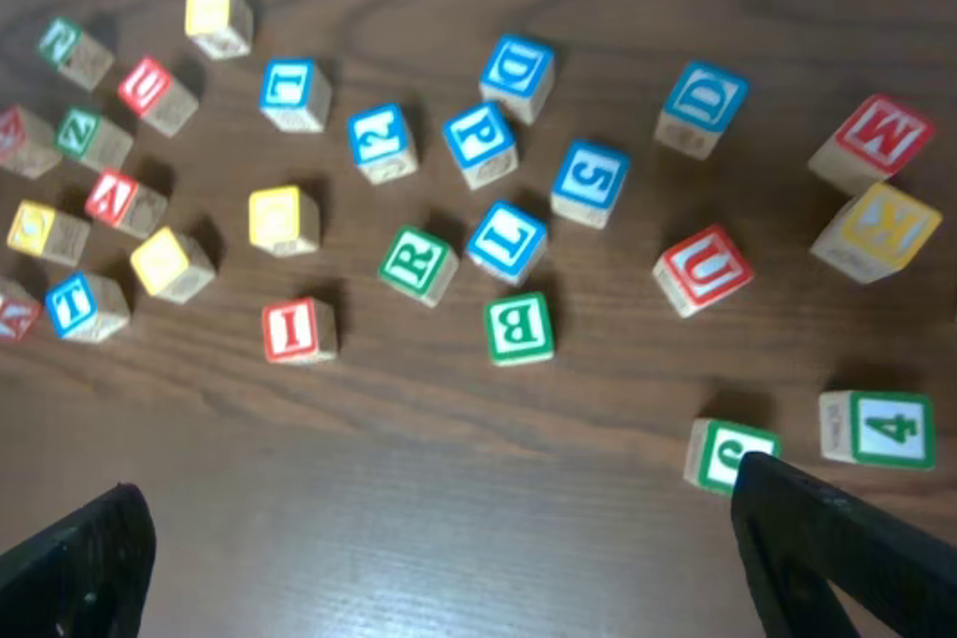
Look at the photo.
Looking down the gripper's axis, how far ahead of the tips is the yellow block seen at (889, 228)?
0.175 m
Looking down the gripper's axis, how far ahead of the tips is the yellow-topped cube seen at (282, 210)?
0.247 m
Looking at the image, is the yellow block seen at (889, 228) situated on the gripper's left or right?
right
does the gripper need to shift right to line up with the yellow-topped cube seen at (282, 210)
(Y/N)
N
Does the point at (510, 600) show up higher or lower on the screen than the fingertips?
lower
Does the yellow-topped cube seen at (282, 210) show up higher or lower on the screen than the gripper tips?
higher
